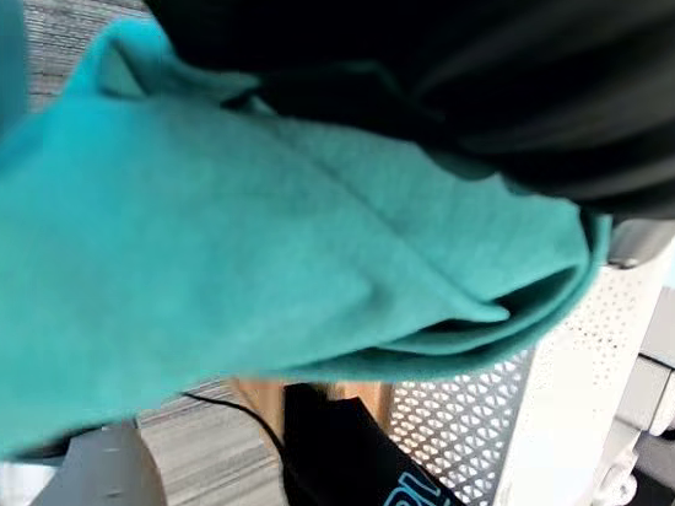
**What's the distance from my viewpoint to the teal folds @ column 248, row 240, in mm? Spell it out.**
seventy millimetres

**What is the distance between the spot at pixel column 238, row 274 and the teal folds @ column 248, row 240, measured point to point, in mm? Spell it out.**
seven millimetres

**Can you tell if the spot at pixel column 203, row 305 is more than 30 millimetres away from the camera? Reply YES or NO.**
YES

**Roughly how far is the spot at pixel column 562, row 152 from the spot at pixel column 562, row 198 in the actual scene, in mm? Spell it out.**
thirteen millimetres

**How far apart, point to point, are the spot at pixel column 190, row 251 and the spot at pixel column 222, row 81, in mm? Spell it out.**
thirty-one millimetres

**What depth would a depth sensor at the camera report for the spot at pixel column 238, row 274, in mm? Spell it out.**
seventy-one millimetres

